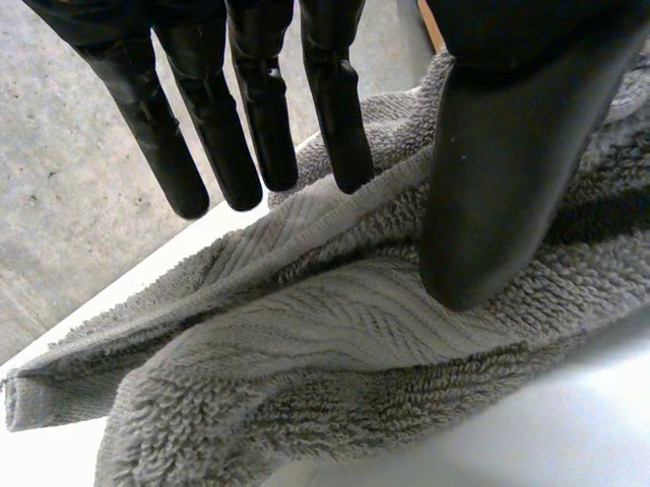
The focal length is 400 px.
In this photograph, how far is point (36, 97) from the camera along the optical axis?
0.530 metres

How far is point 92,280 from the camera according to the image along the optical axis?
0.564m

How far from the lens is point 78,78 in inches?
22.29

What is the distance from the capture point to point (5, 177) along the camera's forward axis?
0.504m

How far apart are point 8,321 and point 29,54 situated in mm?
353

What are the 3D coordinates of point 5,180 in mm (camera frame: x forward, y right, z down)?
(504, -409, -85)

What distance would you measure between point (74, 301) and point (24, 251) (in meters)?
0.090

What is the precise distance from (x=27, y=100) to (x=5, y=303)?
0.267 m

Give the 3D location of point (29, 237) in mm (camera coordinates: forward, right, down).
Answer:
(517, -388, -12)

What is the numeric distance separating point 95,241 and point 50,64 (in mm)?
251

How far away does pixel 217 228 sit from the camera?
60.2cm

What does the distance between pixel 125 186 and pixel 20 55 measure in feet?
0.672

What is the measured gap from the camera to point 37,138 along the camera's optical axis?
0.529 metres

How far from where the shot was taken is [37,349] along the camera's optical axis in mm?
487

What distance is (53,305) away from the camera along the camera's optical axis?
0.530 m

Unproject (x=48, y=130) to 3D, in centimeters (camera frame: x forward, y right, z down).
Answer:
(53.8, -37.8, -15.9)

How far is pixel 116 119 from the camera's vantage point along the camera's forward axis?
59.6cm

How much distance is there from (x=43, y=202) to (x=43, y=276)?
0.325ft
